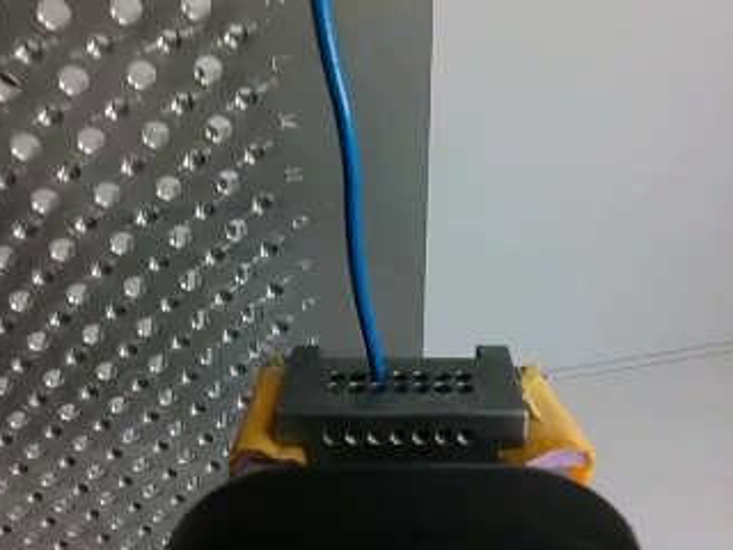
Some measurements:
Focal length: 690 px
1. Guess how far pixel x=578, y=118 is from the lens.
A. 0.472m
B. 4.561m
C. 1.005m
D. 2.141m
C.
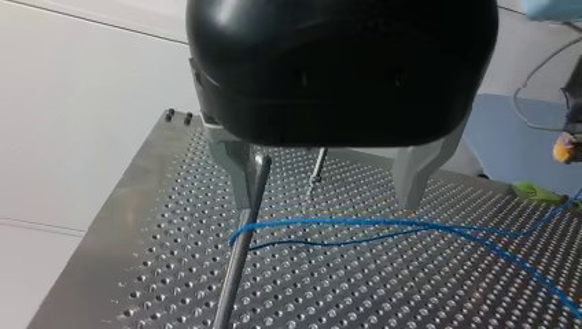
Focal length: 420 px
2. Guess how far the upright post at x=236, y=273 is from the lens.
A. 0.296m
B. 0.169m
A.
